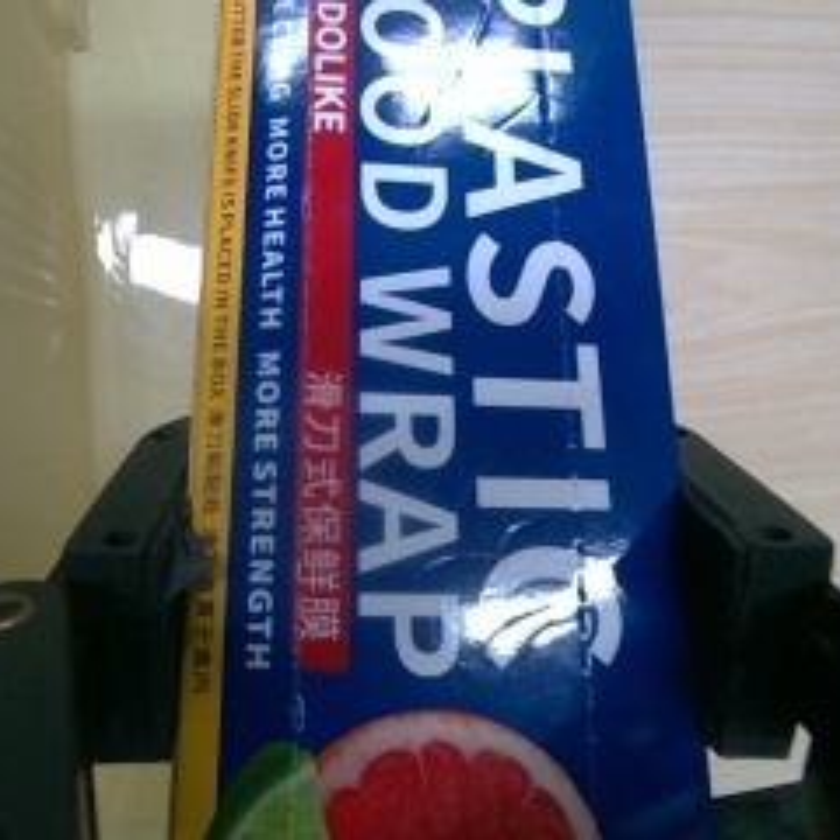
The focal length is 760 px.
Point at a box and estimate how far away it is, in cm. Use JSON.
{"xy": [435, 649], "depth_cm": 8.0}
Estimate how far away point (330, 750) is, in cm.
7.6
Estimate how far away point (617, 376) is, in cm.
8.9
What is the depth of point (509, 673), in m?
0.079
